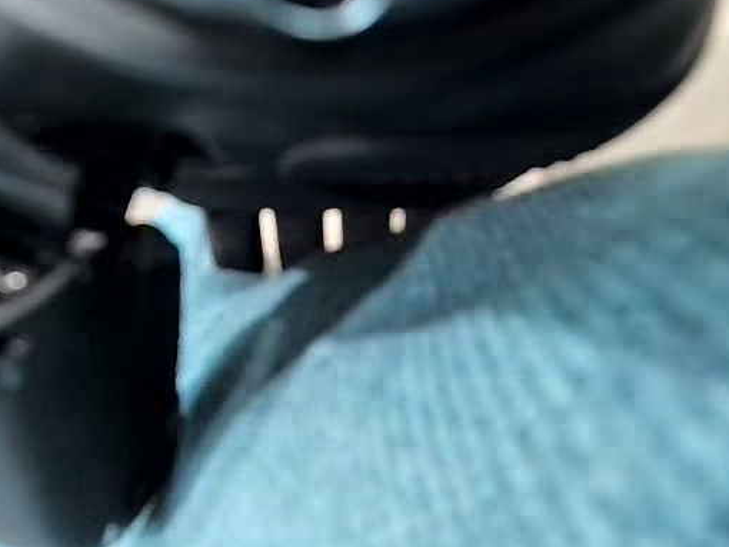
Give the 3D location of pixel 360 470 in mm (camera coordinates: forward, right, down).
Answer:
(63, -1, 30)

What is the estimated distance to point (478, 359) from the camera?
0.205ft

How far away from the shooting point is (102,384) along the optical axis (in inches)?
2.84

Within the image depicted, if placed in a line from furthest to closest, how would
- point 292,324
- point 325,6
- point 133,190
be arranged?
point 292,324 → point 133,190 → point 325,6

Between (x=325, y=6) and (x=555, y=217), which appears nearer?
(x=325, y=6)

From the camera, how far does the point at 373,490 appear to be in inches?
2.36

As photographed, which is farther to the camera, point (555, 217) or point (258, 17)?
point (555, 217)

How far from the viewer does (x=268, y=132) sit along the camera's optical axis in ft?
0.195

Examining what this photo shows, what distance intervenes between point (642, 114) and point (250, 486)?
8.7 centimetres

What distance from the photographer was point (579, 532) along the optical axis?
0.045 meters

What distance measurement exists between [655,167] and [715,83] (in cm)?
12.6

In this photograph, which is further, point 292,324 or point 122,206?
point 292,324

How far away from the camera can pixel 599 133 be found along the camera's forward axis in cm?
6.4

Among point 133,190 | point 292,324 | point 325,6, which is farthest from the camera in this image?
point 292,324

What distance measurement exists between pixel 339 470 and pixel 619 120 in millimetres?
66

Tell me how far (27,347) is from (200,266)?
0.066 metres

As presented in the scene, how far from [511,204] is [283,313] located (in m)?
0.056

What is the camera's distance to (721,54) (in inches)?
6.12

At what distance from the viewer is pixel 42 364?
0.063m

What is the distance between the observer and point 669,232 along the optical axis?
0.061 m

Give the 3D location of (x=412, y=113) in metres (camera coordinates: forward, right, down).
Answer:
(0.056, 0.006, -0.020)

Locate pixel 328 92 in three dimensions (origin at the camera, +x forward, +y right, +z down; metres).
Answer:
(0.053, -0.004, -0.021)

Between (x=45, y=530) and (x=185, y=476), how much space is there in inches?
1.10
